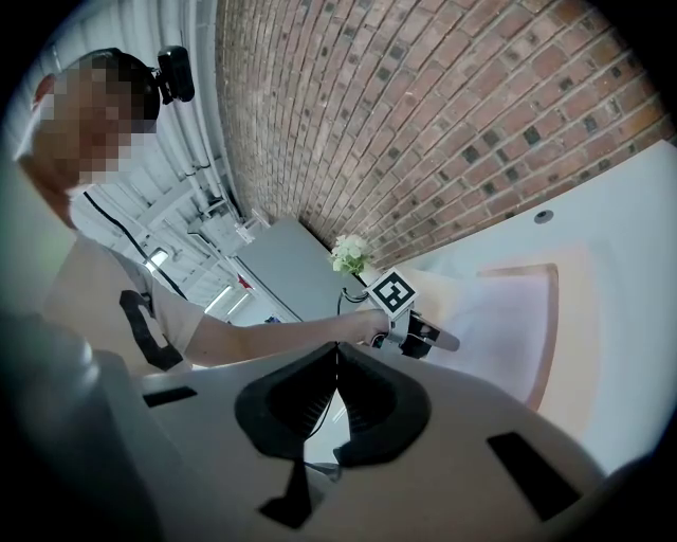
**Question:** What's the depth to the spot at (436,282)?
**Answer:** 478 mm

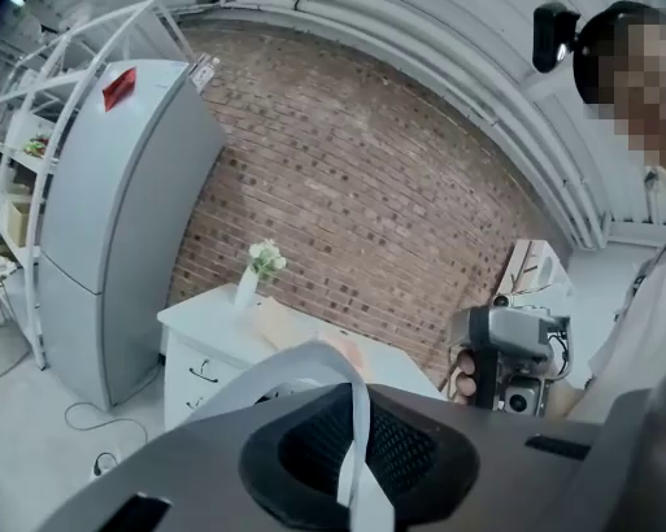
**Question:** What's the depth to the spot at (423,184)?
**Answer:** 1156 mm

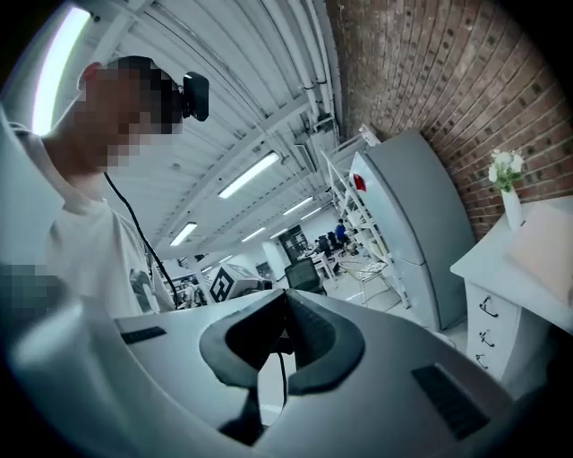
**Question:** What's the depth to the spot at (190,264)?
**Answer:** 3607 mm

